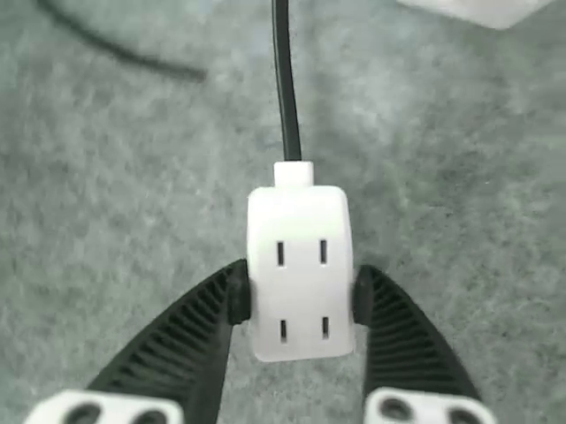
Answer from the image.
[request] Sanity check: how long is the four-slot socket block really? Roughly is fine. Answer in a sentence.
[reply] The object referred to as the four-slot socket block is roughly 60 mm long.
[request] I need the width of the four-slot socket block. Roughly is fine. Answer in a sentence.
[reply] Edge to edge, the four-slot socket block spans 32 mm.
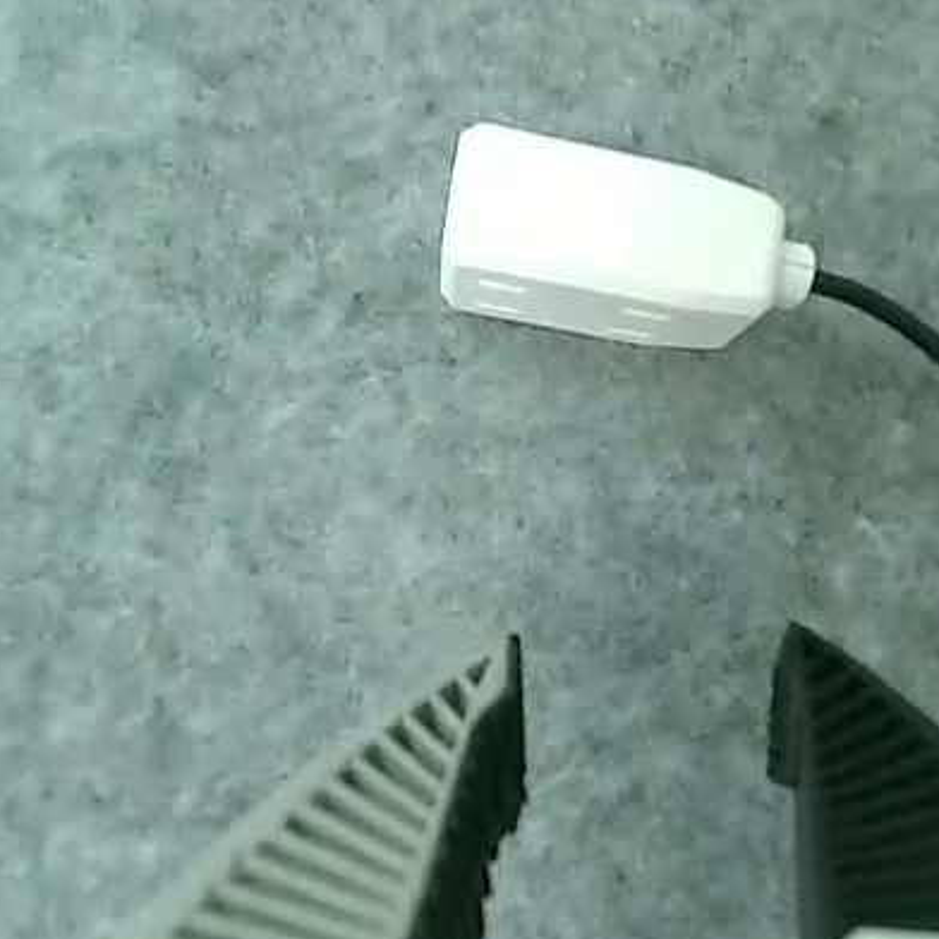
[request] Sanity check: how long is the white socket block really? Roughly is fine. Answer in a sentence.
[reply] The object referred to as the white socket block is roughly 57 mm long.
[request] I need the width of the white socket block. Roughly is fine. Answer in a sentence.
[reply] Edge to edge, the white socket block spans 30 mm.
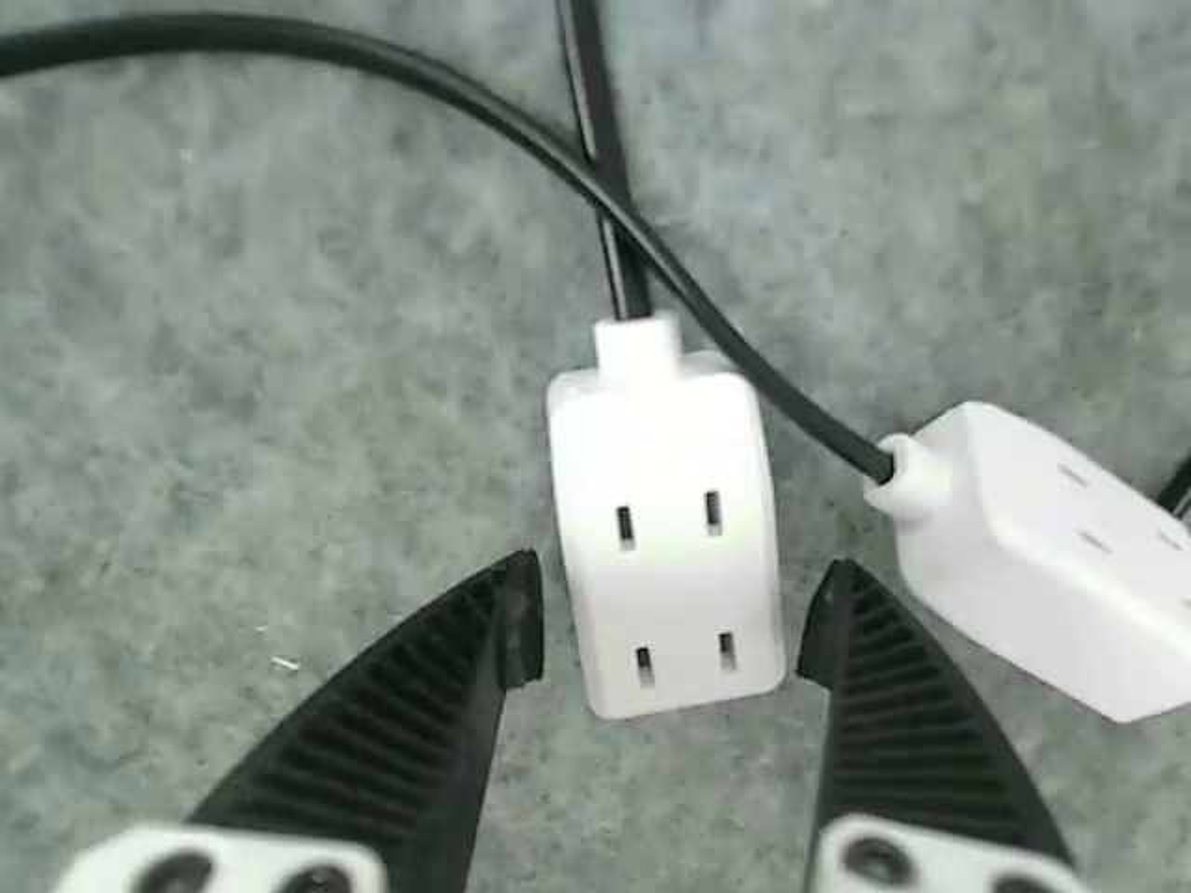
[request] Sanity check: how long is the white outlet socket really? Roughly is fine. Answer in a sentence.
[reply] The object referred to as the white outlet socket is roughly 58 mm long.
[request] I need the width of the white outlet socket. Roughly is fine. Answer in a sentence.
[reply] Edge to edge, the white outlet socket spans 30 mm.
